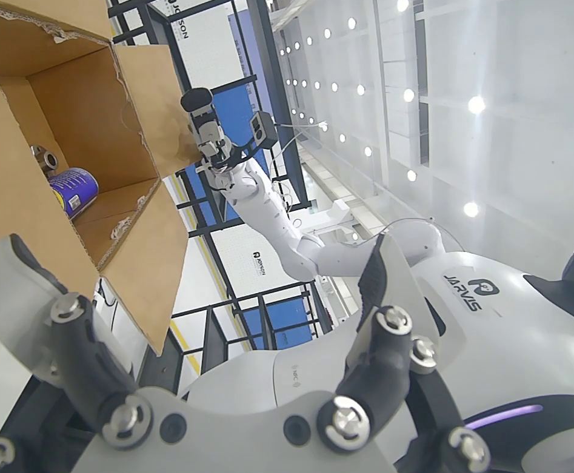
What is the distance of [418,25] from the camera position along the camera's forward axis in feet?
15.900

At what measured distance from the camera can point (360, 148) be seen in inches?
266.46

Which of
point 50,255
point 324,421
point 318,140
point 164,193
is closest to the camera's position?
point 324,421

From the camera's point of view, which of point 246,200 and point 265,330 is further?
point 265,330

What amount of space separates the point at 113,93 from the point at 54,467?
51.4 cm

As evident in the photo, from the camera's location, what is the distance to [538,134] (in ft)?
13.916

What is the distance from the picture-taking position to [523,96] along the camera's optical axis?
4202mm

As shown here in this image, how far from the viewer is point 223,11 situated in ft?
7.975

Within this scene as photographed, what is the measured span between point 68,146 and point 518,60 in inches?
215.85

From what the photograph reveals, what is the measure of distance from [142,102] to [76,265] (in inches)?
15.48

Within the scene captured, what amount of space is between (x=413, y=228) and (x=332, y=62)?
6793mm

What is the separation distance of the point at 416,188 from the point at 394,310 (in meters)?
6.586

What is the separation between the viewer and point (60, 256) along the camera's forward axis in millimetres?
176

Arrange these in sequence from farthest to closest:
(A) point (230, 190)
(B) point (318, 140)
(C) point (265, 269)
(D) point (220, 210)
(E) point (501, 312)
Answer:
(B) point (318, 140) > (C) point (265, 269) > (D) point (220, 210) > (A) point (230, 190) > (E) point (501, 312)

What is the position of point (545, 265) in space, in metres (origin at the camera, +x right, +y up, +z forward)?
(3.840, -0.429, 4.759)

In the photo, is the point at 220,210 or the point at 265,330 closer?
the point at 220,210

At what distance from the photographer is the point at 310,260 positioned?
0.767 m

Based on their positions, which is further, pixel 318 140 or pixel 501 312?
pixel 318 140

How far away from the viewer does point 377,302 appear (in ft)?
0.341

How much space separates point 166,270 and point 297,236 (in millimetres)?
429

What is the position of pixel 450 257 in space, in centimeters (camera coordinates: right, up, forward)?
(26.3, -3.4, 51.2)

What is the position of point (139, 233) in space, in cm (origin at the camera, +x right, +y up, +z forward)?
(-18.5, 0.3, 34.3)

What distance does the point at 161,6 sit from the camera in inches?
91.45
